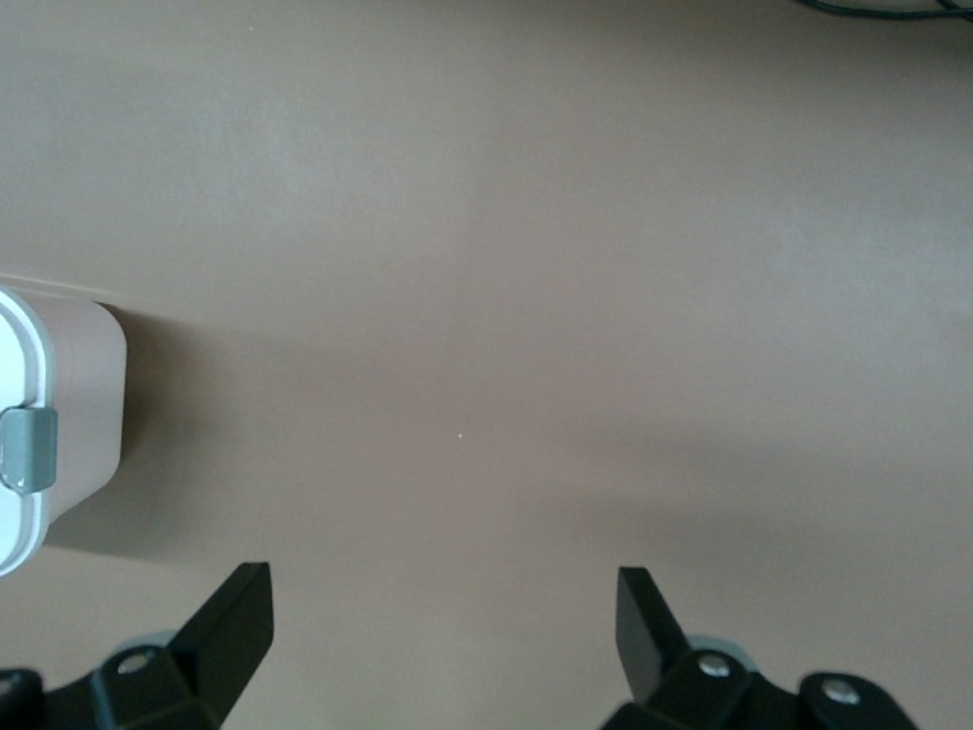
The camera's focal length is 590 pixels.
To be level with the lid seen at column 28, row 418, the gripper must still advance 0.258 meters.
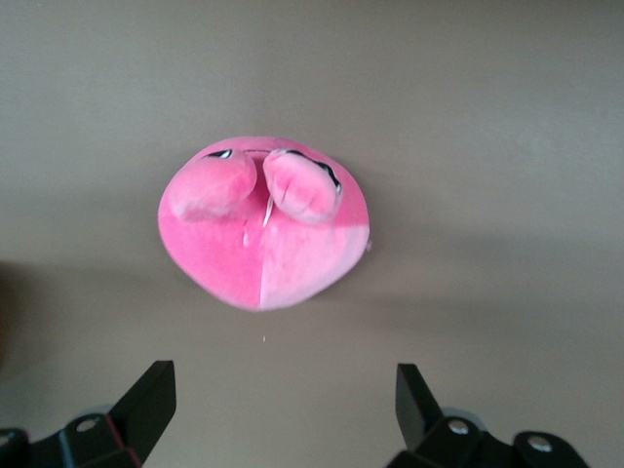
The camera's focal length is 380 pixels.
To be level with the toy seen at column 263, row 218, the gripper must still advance 0.109 meters.
